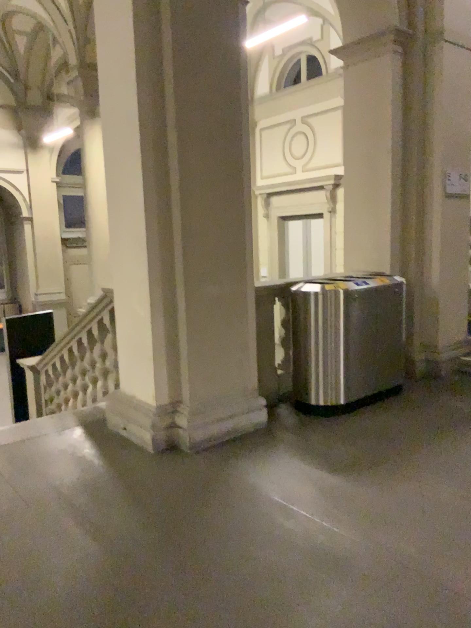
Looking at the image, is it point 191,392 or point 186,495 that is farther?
point 191,392

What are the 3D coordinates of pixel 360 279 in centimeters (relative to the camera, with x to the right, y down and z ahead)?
(100, -22, 413)

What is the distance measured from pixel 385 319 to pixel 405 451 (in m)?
1.26

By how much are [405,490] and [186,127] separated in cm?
252

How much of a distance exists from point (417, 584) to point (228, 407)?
6.01ft

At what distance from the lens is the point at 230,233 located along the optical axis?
144 inches

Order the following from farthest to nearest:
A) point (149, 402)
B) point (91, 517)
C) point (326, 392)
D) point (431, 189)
point (431, 189), point (326, 392), point (149, 402), point (91, 517)

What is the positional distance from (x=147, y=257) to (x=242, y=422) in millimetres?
1333

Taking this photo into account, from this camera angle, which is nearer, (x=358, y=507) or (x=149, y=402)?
(x=358, y=507)

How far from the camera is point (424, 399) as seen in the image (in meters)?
4.41

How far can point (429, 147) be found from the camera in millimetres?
4867

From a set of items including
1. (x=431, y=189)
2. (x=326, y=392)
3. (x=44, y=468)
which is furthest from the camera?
(x=431, y=189)

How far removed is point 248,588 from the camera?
2.09 metres

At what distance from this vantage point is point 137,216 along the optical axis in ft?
11.3

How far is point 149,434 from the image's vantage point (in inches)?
137

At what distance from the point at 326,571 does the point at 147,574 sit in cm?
75

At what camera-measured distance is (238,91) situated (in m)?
3.67

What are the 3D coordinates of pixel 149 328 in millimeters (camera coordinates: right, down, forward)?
(-566, 144, 3490)

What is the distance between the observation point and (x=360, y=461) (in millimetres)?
3240

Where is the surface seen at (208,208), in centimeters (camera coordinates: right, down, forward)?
(-17, -66, 350)

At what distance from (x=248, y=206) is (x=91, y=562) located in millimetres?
2510

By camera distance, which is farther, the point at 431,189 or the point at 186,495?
the point at 431,189

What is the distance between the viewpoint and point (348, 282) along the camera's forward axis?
4.02 m
